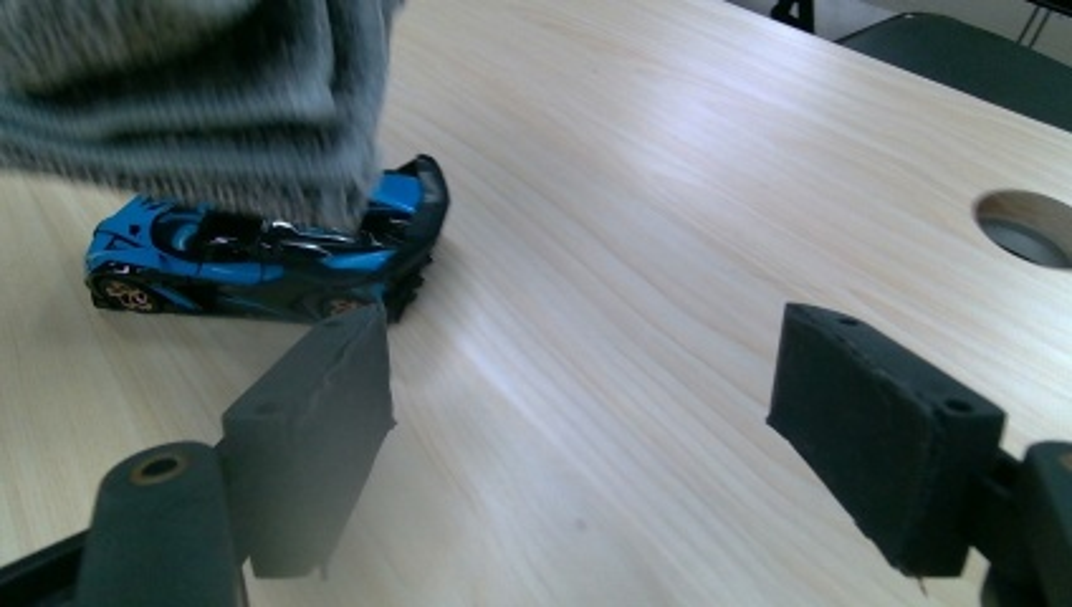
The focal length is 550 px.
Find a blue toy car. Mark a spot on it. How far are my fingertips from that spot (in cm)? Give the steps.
Where the fingertips would meet: at (578, 335), depth ≈ 11.2 cm
Blue toy car: at (261, 254), depth ≈ 19.9 cm
Forward = object depth - fingertip depth = 19.9 - 11.2 = 8.7 cm
Right of the fingertips ≈ -10.8 cm
Down from the fingertips ≈ -2.4 cm
Straight-line distance = √(forward² + right² + down²) = √(8.7² + (-10.8)² + (-2.4)²) = 14.1 cm
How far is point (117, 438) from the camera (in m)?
0.19
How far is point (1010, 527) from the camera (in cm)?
6.3
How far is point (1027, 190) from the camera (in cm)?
24.9
